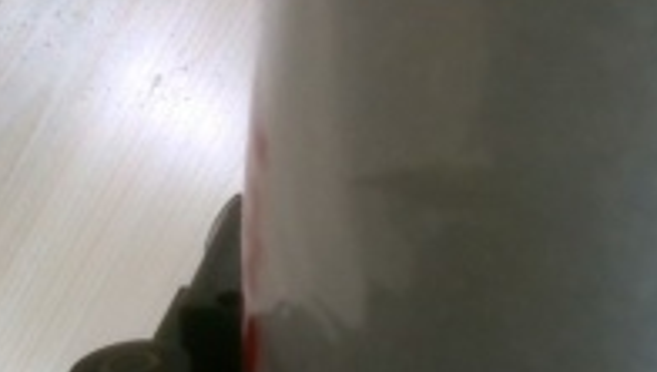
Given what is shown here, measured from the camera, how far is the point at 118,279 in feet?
1.33

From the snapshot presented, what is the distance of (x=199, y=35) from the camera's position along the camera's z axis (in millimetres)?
357

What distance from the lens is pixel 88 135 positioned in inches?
12.12

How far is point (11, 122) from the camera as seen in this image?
25.8 cm
